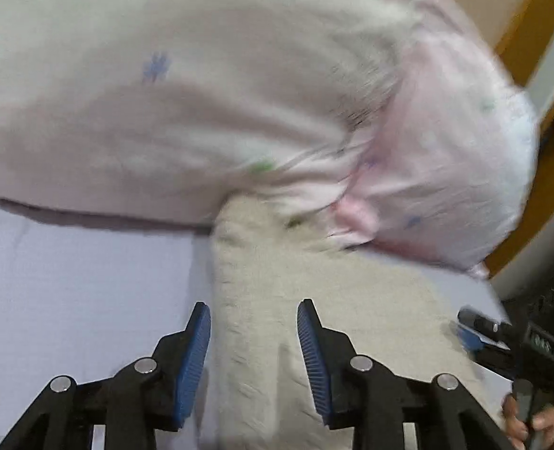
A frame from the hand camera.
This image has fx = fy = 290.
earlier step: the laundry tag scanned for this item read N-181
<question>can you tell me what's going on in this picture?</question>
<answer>a black gripper is held over a beige fuzzy piece of fabric on a bed-like surface, with a floral pillow behind it and someone's hand at the right edge.</answer>
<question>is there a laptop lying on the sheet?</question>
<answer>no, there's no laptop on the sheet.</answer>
<question>If you measured from the camera, would the spot at column 118, row 152 or the spot at column 151, row 4 be closer?</question>
<answer>spot at column 151, row 4</answer>
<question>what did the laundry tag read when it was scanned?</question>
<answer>N-181</answer>
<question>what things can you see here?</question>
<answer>there's a beige fuzzy cloth item, a pale lilac sheet, a white and pink floral pillow, black gripper fingers, and part of a hand with another black device.</answer>
<question>Tell me the distance between the camera and the spot at column 112, row 108. (Unit: mm) Roughly is fine. Number only.</question>
<answer>159</answer>
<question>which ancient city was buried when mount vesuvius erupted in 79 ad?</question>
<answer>pompeii was buried by that eruption, along with nearby herculaneum.</answer>
<question>Along the viewing direction, how far away is the spot at column 452, row 406, in mm? Roughly is fine. Number only.</question>
<answer>57</answer>
